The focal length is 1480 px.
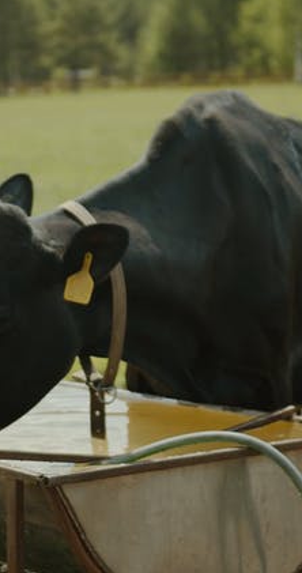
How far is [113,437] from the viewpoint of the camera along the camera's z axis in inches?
222

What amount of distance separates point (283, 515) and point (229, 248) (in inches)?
65.1

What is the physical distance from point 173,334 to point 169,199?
56 centimetres

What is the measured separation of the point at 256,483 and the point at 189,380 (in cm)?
152

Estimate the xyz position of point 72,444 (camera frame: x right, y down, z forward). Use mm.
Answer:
(-299, 600, 5709)

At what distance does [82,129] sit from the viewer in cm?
4037

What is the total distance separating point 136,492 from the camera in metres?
4.32

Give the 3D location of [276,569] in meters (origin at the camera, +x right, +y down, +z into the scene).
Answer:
(0.40, 0.89, 4.78)

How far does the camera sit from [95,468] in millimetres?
4185

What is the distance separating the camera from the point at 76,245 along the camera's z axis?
503 cm

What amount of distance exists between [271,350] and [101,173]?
1966cm

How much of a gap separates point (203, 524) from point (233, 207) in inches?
77.9

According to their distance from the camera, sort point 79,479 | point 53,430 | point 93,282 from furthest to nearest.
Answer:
point 53,430 > point 93,282 > point 79,479

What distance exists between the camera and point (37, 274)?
5018 millimetres

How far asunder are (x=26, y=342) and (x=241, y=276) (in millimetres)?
1385

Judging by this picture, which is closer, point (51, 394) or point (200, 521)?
point (200, 521)

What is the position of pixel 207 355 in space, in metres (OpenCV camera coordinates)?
(0.23, 0.28, 6.12)

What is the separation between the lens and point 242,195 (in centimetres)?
621

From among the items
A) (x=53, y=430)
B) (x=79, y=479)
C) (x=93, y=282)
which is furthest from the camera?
(x=53, y=430)

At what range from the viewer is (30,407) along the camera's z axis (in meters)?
5.08

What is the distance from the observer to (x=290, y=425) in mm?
5188

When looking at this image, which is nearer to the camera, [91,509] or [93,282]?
[91,509]

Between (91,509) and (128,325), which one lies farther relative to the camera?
(128,325)
